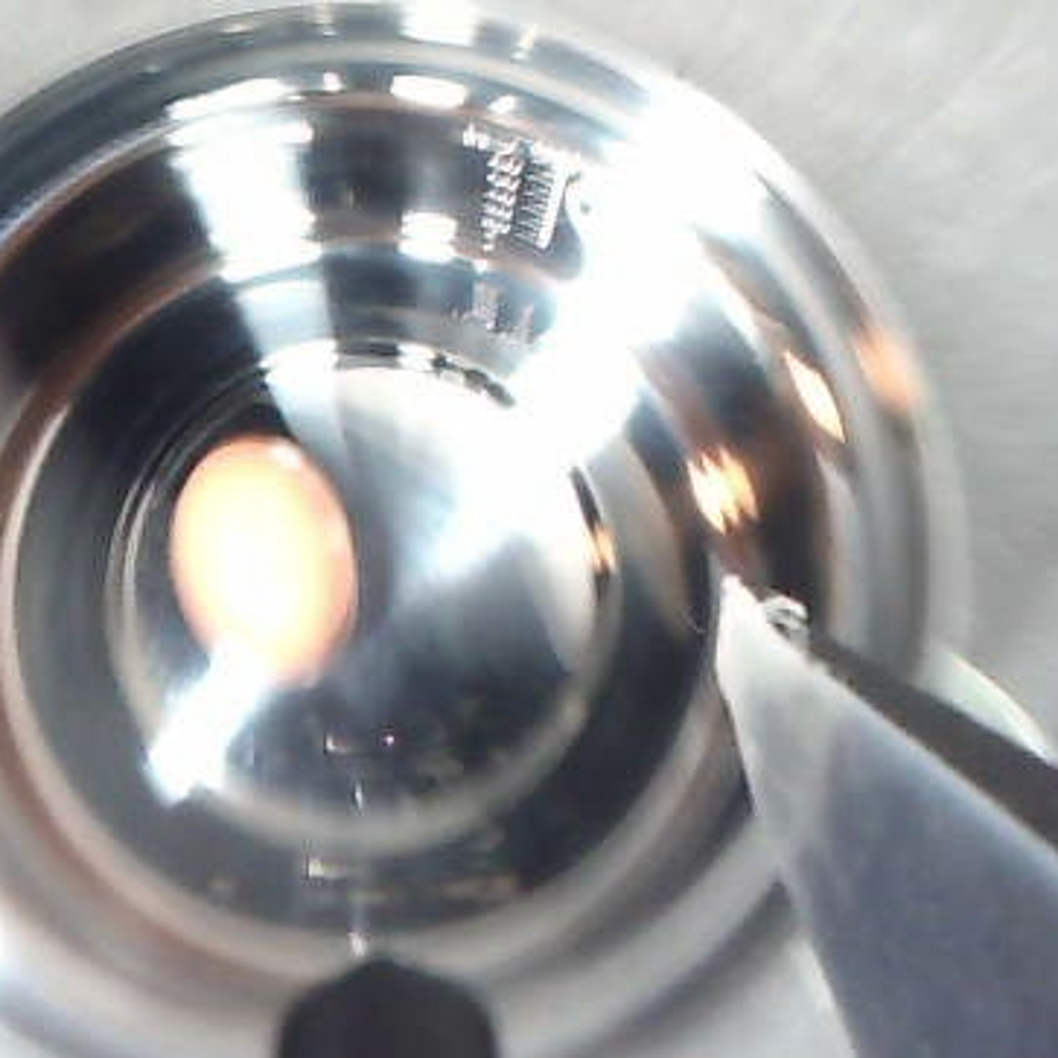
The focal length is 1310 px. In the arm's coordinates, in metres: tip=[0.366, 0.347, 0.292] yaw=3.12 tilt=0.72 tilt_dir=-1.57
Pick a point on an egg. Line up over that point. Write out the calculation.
Egg: pixel (263, 555)
Where the gripper would land: (379, 786)
Error right in the picture ≈ -0.031 m
Error up in the picture ≈ 0.056 m
Picture right, in the arm's axes = (cos(yaw), sin(yaw)) = (cos(3.12), sin(3.12)) = (-1.000, 0.022)
Picture up, in the arm's axes = (-sin(yaw), cos(yaw)) = (-0.022, -1.000)
Move = error right × picture right + error up × picture up = -0.031 × (-1.000, 0.022) + 0.056 × (-0.022, -1.000) = (0.030, -0.057) m
Target = tip + move = (0.366, 0.347) + (0.030, -0.057) = (0.396, 0.290) m
Distance to move = √(0.030² + (-0.057)²) = 0.064 m
Lined up already (within 0.02 m)? 0.064 ≥ 0.02, so no
